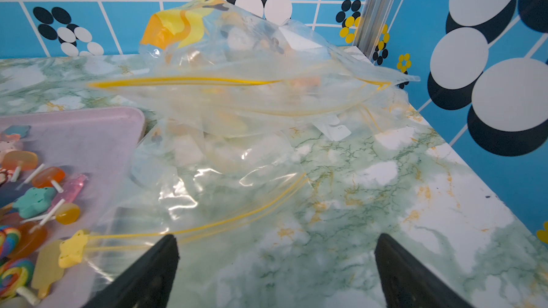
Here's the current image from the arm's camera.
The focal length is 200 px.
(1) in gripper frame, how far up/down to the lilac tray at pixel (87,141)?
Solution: down 2.3 cm
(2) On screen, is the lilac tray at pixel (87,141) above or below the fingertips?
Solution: above
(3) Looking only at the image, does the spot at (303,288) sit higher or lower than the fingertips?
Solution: lower
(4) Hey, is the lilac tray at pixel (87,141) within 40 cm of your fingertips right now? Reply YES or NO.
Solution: YES
